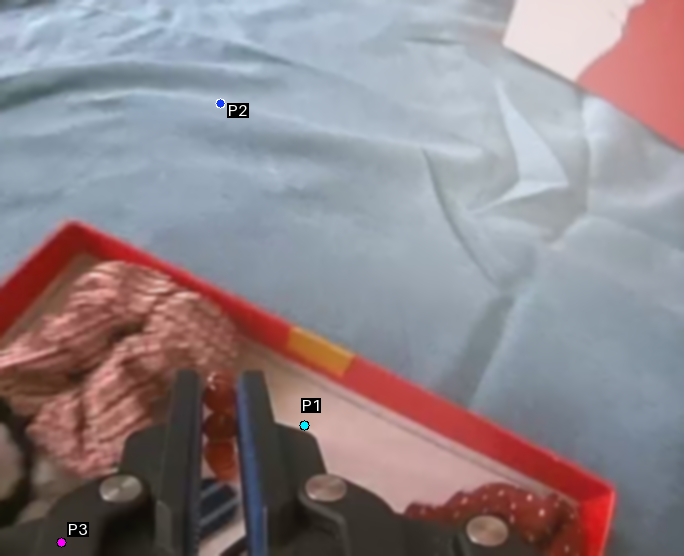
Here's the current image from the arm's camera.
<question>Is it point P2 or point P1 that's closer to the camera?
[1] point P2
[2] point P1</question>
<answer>2</answer>
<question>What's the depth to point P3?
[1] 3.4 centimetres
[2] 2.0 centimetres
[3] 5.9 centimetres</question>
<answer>3</answer>
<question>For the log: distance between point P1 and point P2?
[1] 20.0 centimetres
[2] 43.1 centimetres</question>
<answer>1</answer>
